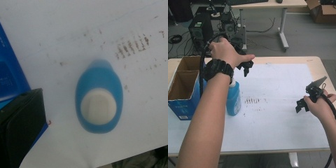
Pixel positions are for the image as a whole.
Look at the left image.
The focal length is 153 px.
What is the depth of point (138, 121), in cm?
34.0
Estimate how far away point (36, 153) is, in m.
0.36
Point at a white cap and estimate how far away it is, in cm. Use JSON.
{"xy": [99, 101], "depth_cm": 13.6}
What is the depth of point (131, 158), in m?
0.49
